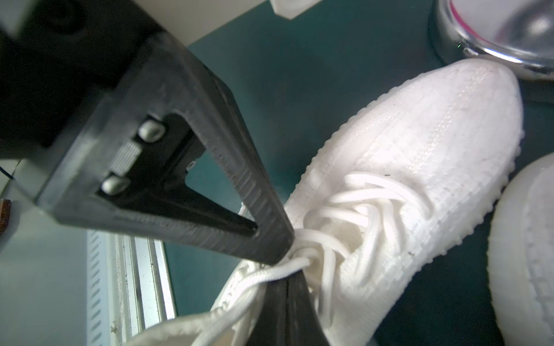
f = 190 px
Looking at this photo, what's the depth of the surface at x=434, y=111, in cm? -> 11
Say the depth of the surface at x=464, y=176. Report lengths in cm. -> 9
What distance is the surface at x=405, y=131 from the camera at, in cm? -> 11
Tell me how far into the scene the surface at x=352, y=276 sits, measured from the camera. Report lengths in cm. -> 8
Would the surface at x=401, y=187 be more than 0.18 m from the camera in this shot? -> nope
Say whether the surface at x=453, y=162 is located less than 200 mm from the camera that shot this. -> yep
